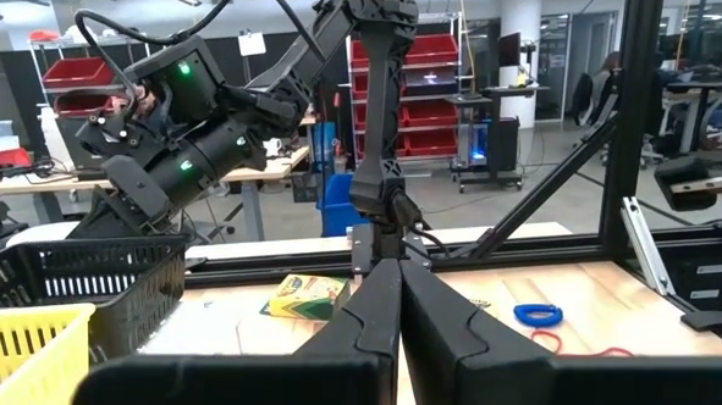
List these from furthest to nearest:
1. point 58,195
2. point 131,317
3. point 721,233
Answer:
1. point 58,195
2. point 721,233
3. point 131,317

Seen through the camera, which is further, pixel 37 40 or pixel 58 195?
pixel 37 40

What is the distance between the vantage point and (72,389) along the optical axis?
207mm

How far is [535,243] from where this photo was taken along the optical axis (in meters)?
0.67

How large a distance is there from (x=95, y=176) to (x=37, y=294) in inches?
76.19

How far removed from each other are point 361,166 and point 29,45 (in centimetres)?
488.9

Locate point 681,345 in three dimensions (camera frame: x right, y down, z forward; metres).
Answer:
(0.356, 0.160, 0.429)

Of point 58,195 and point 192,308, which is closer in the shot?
point 192,308

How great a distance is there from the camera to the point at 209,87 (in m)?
0.38

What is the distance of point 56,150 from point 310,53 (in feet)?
7.47

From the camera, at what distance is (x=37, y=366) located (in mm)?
179

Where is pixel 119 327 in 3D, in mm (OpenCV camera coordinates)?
(-152, 79, 246)

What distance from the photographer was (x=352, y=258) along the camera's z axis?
653 mm

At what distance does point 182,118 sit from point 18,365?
9.20 inches

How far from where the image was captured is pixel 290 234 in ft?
8.40

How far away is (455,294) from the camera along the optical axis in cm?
8.1

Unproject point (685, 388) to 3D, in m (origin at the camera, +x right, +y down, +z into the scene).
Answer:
(0.029, 0.017, 0.034)

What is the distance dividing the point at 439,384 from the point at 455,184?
12.443ft

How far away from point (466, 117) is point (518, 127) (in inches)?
18.52

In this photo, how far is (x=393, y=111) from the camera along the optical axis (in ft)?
1.94

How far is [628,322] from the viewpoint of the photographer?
18.72 inches

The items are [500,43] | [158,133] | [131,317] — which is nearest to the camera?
[131,317]
